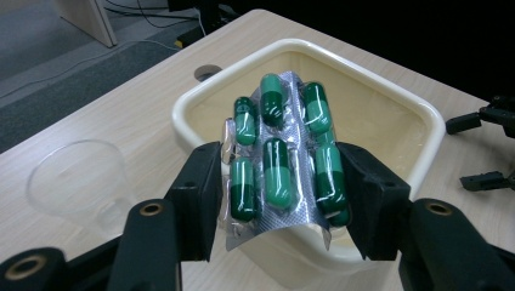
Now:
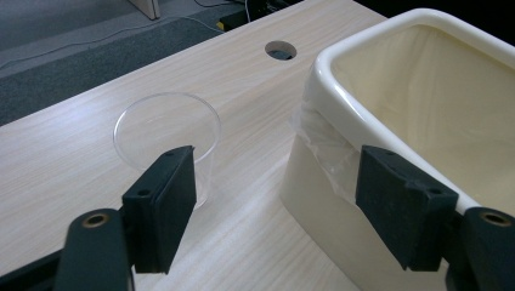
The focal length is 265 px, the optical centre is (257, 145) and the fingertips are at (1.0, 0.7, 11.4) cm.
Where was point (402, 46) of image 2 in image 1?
[280, 69]
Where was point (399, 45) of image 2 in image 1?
[276, 69]
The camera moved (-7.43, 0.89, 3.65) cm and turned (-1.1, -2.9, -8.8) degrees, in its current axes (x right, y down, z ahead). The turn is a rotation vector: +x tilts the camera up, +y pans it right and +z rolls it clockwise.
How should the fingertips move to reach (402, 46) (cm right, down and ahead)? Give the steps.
Match in image 1: (280, 69)
Lens distortion: small
Without the rotation = (280, 69) rotated by (1.1, 2.9, 8.8) degrees = (306, 68)
Parallax in x = 306 − 402 = -96 px
Pixels from centre = 306 − 257 = 49 px
Depth = (focal length × move right − pixels from centre × move ahead) / parallax = (265 × (-7.43) − 49 × 3.65) / (-96) = (-1968.95 − 178.85) / (-96) = -2147.8 / (-96) = 22.4 cm
Right of the camera ≈ 12.4 cm
Down from the camera ≈ -8.5 cm
From the fingertips = (right, down, depth) − fingertips = (12.4, -8.5, 22.4) − (1.0, 0.7, 11.4) = (11.4, -9.2, 11.0) cm
Between the fingers? no
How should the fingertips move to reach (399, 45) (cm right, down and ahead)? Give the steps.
Match in image 1: (276, 69)
Lens distortion: small
Without the rotation = (276, 69) rotated by (1.1, 2.9, 8.8) degrees = (302, 68)
Parallax in x = 302 − 399 = -97 px
Pixels from centre = 302 − 257 = 45 px
Depth = (focal length × move right − pixels from centre × move ahead) / parallax = (265 × (-7.43) − 45 × 3.65) / (-97) = (-1968.95 − 164.25) / (-97) = -2133.2 / (-97) = 22.0 cm
Right of the camera ≈ 11.9 cm
Down from the camera ≈ -8.5 cm
From the fingertips = (right, down, depth) − fingertips = (11.9, -8.5, 22.0) − (1.0, 0.7, 11.4) = (10.9, -9.2, 10.6) cm
Between the fingers? no
